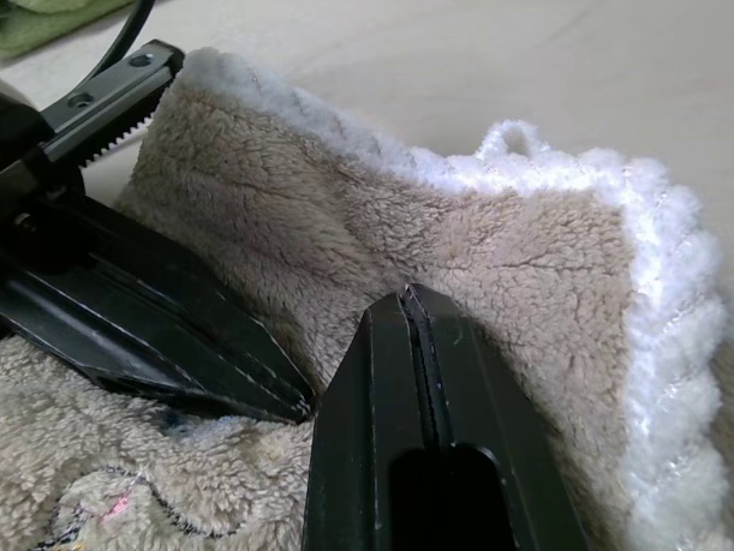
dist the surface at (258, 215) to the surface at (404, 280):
3 cm
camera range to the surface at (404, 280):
10 cm
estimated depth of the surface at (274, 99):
10 cm
